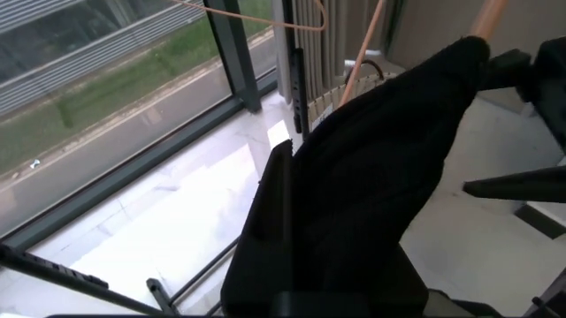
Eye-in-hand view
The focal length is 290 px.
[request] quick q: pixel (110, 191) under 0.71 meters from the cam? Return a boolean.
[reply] false
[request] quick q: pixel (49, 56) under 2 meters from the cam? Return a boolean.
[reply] true
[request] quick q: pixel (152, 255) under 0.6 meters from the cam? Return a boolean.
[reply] false
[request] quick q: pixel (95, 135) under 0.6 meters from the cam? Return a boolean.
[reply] false
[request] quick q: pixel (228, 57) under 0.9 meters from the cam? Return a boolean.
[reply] false
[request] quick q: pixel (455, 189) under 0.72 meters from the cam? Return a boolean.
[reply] false
